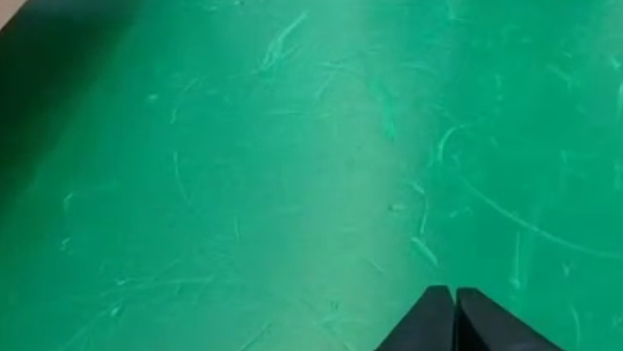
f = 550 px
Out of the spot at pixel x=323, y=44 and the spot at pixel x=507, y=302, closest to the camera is the spot at pixel x=507, y=302.
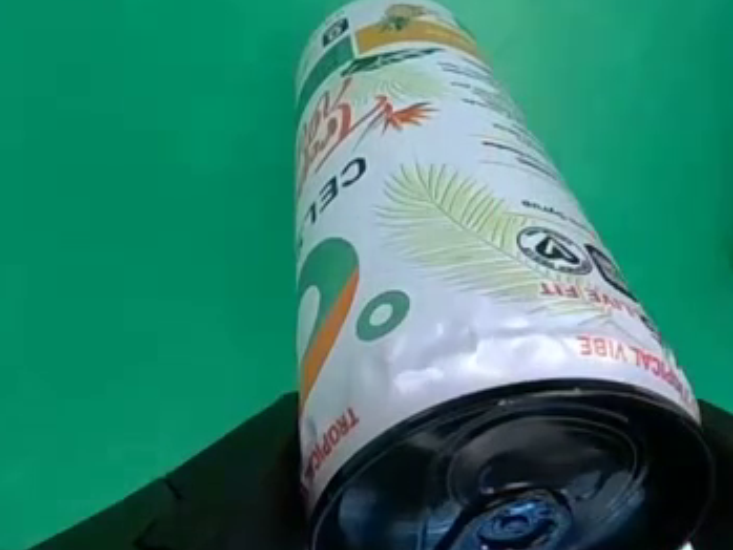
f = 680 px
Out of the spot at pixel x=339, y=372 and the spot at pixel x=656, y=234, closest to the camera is the spot at pixel x=339, y=372.
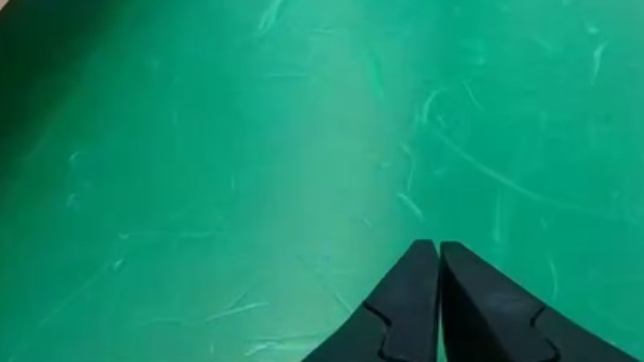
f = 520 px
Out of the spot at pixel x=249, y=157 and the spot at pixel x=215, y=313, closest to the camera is the spot at pixel x=215, y=313.
